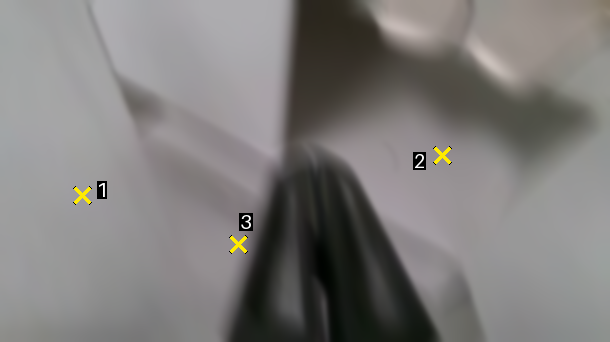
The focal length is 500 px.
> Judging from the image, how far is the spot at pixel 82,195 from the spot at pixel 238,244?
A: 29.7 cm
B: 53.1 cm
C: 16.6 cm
A: 29.7 cm
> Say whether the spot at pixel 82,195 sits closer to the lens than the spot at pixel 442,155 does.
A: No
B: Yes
A: No
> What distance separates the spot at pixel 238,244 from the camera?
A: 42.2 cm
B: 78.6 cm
B: 78.6 cm
